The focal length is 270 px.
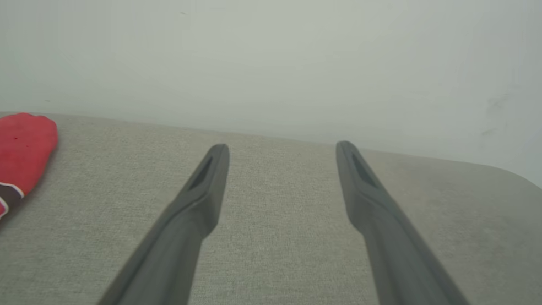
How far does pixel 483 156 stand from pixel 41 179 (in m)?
1.02

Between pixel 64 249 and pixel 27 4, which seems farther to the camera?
pixel 27 4

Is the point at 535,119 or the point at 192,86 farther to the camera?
the point at 535,119

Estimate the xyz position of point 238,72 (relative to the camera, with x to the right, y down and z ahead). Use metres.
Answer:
(-0.072, -0.174, 0.586)

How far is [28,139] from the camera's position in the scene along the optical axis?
320mm

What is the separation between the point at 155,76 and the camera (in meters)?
0.58

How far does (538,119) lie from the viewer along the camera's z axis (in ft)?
2.39

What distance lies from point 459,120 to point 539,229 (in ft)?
1.31

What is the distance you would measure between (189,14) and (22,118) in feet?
1.05

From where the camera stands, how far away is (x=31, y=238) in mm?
242

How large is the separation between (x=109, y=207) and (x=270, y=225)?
0.16 m

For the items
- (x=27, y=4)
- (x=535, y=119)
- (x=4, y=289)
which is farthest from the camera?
(x=535, y=119)

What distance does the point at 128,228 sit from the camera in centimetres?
26.5

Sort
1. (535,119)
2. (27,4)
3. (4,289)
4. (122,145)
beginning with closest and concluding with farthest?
1. (4,289)
2. (122,145)
3. (27,4)
4. (535,119)

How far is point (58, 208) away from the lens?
0.27 m

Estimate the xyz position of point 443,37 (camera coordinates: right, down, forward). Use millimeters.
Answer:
(404, -271, 580)

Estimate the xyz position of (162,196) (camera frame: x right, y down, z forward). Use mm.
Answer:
(-116, 46, 306)

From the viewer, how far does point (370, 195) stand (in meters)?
0.08

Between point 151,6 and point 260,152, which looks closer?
point 260,152

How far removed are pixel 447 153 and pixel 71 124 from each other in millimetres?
883

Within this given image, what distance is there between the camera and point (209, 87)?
1.966ft

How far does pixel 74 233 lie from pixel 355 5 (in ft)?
1.92

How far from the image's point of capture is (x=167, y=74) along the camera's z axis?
1.897 ft
